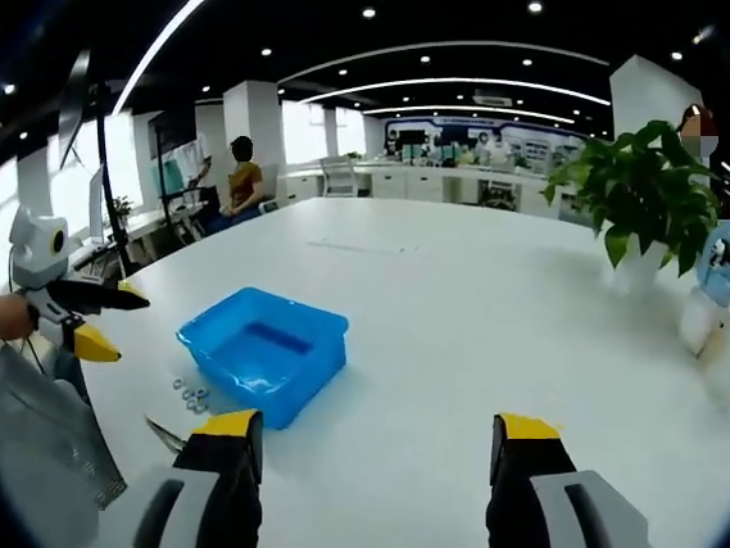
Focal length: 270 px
Which is closest to the camera between the surface at (x=408, y=121) and the surface at (x=498, y=189)?
(A) the surface at (x=408, y=121)
(B) the surface at (x=498, y=189)
(B)
How far does the camera sit from the surface at (x=379, y=403)?
(A) 0.7 feet
(B) 1.4 feet
(C) 2.7 feet
(A)
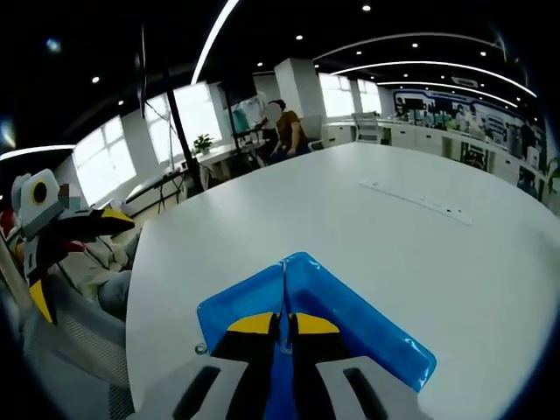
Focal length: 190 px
Which is closest to the camera between the surface at (x=151, y=161) and the surface at (x=437, y=226)?
(A) the surface at (x=437, y=226)
(B) the surface at (x=151, y=161)
(A)
How far does the camera sit from the surface at (x=430, y=214)?
(A) 0.9 feet
(B) 0.6 feet
(A)
